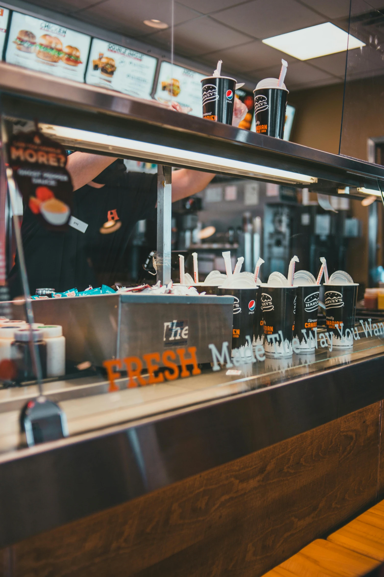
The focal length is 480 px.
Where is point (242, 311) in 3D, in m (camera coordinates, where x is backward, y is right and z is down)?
(-1.16, 0.12, 0.05)

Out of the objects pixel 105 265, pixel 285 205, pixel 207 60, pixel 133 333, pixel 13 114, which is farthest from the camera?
pixel 285 205

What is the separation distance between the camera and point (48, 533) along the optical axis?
0.78 m

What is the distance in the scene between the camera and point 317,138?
5355mm

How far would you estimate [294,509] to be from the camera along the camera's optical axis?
135 centimetres

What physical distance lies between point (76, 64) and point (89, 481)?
3.28m

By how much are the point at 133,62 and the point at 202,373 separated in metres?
3.25

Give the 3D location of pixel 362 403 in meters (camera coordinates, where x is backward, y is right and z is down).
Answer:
(-1.29, 0.45, 0.30)

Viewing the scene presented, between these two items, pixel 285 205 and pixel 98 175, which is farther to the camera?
pixel 285 205

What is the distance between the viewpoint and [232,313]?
1.12 m

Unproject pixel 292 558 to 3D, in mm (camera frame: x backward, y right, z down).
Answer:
(-1271, 264, 706)

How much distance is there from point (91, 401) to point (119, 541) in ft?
0.90

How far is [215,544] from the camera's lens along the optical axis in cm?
110

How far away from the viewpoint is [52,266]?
215 centimetres

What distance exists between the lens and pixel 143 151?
1084 millimetres

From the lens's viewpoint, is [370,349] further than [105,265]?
No

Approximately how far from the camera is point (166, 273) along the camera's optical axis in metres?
1.31

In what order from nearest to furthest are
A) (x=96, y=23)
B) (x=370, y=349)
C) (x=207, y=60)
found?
(x=370, y=349) < (x=96, y=23) < (x=207, y=60)

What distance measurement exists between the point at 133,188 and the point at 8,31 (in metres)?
1.41

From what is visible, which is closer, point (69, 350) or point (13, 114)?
point (13, 114)

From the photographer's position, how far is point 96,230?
2.46 meters

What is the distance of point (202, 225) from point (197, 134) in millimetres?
4412

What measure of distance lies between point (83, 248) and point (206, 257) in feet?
9.36
